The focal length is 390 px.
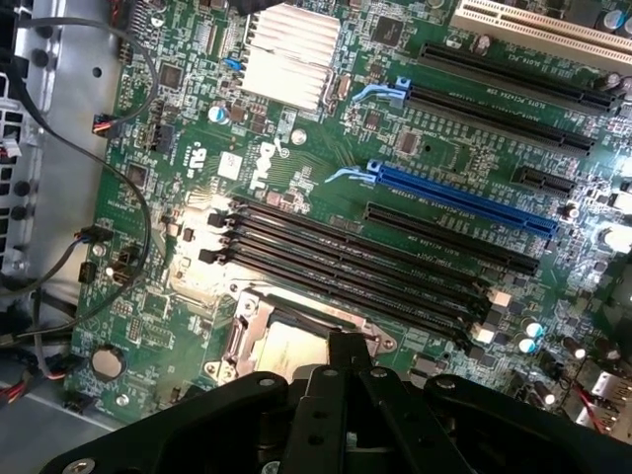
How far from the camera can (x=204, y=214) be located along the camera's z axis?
0.724 feet

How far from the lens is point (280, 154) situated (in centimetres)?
20.8

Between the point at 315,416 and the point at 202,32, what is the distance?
198 millimetres

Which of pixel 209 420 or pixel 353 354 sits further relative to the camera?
pixel 353 354

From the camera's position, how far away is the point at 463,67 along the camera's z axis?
180mm

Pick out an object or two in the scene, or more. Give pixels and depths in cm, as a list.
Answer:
- cpu (286, 351): 22.0 cm
- metal-framed socket (247, 336): 22.3 cm
- finned heatsink (286, 65): 19.2 cm

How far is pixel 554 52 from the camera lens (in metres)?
0.177

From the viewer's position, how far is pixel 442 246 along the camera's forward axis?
201 millimetres

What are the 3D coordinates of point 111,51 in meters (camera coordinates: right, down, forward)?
(-0.121, -0.112, 0.227)

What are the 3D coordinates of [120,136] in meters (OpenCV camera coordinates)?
(-0.111, -0.060, 0.220)

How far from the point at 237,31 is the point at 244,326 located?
161 millimetres

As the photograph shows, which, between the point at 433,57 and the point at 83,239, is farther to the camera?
the point at 83,239

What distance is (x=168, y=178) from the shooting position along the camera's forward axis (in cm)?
22.1

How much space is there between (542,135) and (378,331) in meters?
0.126

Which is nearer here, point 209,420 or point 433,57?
point 209,420

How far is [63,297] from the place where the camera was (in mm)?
267

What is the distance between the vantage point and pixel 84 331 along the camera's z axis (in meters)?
0.250

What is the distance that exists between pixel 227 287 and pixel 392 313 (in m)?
0.095
